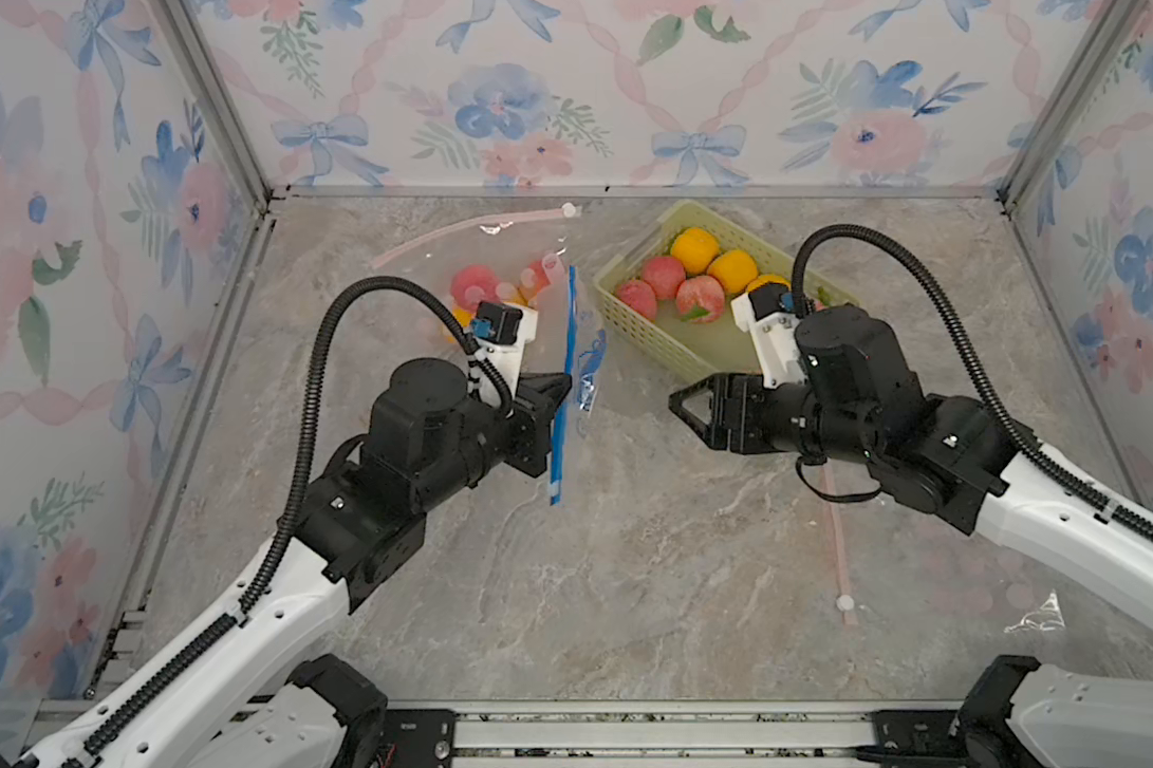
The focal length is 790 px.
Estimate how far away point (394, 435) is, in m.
0.55
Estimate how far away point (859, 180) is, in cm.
125.5
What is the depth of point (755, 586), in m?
0.86
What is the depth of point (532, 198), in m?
1.23
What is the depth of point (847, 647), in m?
0.82
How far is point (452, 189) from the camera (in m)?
1.25
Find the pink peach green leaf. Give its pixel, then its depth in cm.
(694, 295), 102.9 cm
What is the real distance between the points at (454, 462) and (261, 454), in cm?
44.6
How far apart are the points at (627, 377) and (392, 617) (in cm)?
39.2
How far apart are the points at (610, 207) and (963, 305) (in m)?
0.52
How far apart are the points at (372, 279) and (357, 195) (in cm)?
71.6
